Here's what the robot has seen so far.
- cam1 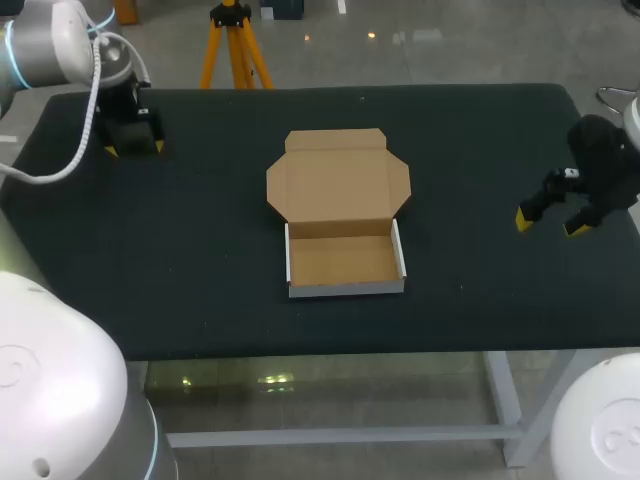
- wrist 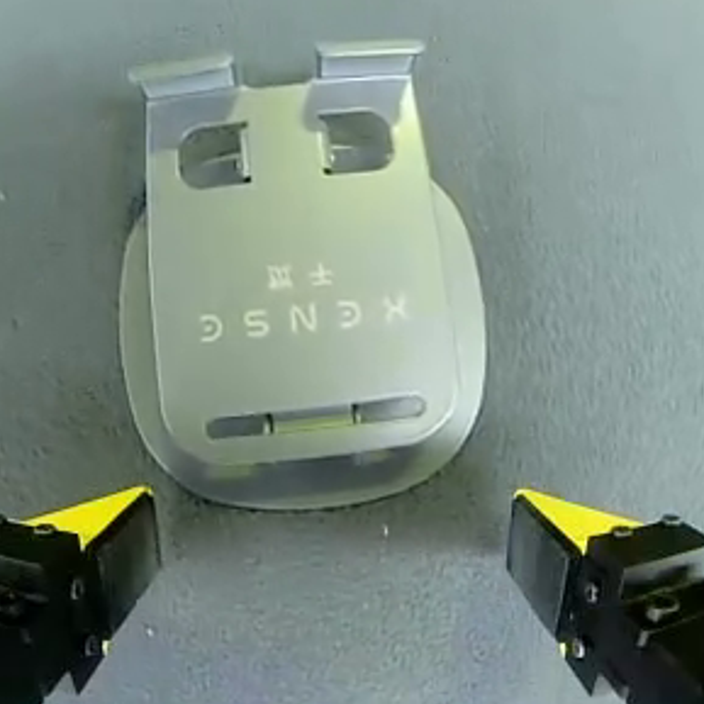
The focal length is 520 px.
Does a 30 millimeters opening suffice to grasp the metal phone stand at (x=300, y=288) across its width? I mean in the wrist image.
no
